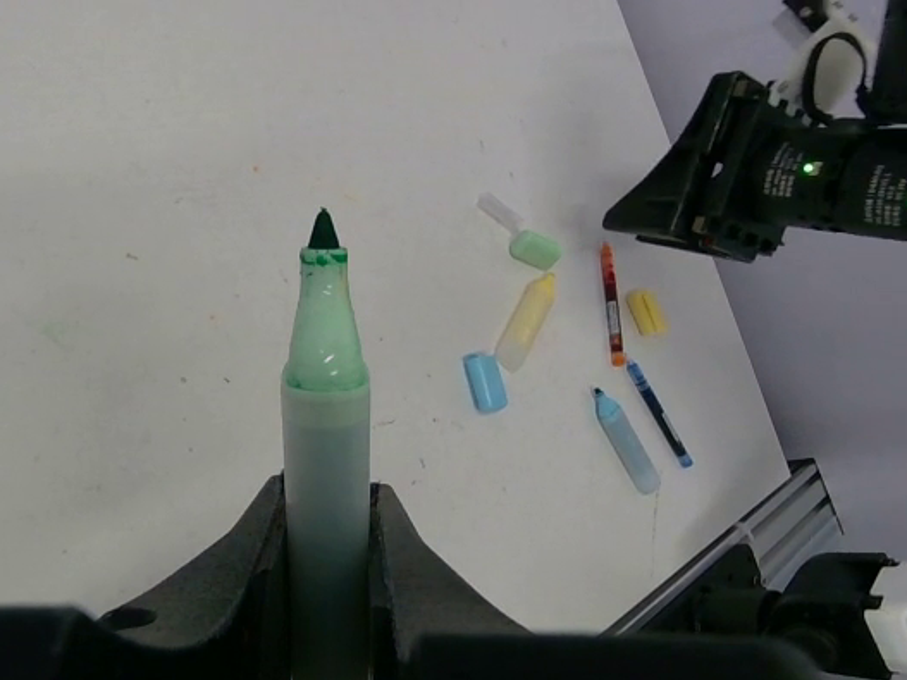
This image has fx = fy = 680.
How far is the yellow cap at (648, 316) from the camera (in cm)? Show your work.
Real size ~ 4.6 cm
Edge pixels: (636, 289), (656, 335)
Size in pixels = sqrt((656 - 636)**2 + (335 - 289)**2) = 50 px
Distance from the camera = focal length * real size / size in pixels = 680 * 4.6 / 50 = 62.6 cm
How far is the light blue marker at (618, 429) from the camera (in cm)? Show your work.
Real size ~ 10.5 cm
Edge pixels: (595, 388), (653, 492)
Size in pixels = sqrt((653 - 595)**2 + (492 - 388)**2) = 119 px
Distance from the camera = focal length * real size / size in pixels = 680 * 10.5 / 119 = 60.0 cm
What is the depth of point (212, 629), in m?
0.069
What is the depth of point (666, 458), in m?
0.610
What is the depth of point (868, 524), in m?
0.729
